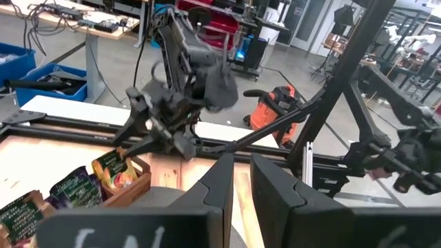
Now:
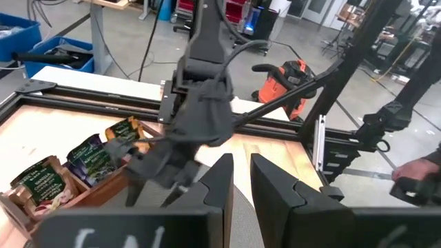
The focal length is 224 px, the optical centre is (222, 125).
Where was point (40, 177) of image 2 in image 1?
[19, 214]
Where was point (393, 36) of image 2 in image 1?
[375, 62]
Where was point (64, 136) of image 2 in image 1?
[50, 167]
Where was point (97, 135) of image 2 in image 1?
[83, 167]
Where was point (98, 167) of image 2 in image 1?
[84, 200]
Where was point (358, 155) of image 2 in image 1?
[347, 180]
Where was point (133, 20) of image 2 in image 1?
[128, 47]
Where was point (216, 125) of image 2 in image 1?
moved
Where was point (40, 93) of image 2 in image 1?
[28, 123]
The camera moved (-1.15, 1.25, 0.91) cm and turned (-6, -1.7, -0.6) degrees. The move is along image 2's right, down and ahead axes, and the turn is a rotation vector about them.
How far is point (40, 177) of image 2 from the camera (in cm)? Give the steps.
Same point in image 1: (19, 214)
Lens distortion: small
Without the rotation = (19, 214) rotated by (6, 1.7, 0.6) degrees = (37, 184)
Parallax in y = 184 − 177 = 7 px, too small to triangulate
Depth ≈ 30.4 cm
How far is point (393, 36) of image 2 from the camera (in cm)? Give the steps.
Same point in image 1: (375, 62)
Lens distortion: small
Without the rotation = (375, 62) rotated by (6, 1.7, 0.6) degrees = (392, 36)
Parallax in x = 392 − 393 = -1 px, too small to triangulate
Depth ≈ 430.0 cm
